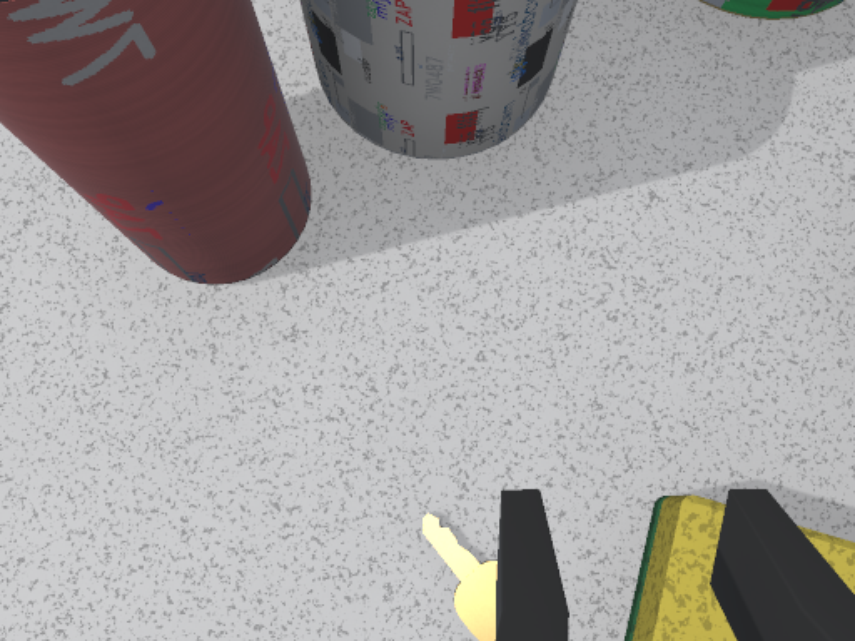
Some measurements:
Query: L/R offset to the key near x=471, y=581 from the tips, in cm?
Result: left by 1.4 centimetres
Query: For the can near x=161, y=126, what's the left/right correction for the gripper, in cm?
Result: left by 7.2 centimetres
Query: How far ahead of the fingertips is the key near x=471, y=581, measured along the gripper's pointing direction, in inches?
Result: ~2.9 inches
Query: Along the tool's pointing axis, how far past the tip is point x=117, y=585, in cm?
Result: ~7.7 centimetres
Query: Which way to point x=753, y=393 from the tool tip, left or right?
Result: right
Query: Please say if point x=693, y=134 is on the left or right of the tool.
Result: right
